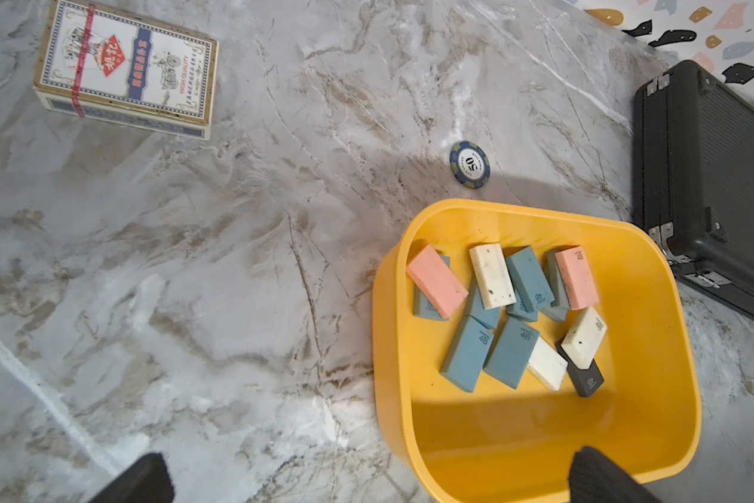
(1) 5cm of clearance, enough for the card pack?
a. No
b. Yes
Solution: a. No
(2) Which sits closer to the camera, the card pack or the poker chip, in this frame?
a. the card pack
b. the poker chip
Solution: a. the card pack
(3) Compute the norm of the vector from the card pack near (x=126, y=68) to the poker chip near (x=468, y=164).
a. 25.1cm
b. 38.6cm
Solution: a. 25.1cm
